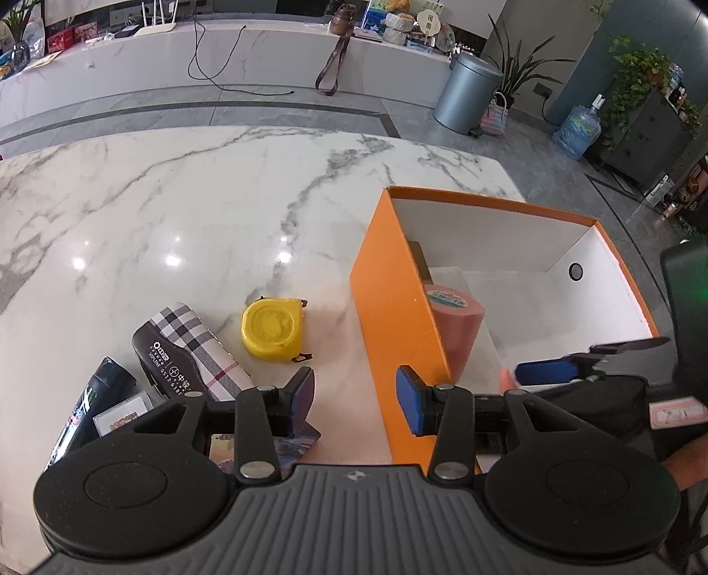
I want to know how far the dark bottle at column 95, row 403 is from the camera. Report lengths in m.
0.175 metres from the camera.
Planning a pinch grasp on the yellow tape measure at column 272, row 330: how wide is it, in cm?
roughly 5.1 centimetres
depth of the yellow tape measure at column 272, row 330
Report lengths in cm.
About 25.9 centimetres.
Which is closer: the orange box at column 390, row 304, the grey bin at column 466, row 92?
The nearer one is the orange box.
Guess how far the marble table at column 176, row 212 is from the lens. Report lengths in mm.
It's roughly 320 millimetres from the lens.
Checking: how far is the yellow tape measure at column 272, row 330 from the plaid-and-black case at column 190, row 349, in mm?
approx 68 millimetres
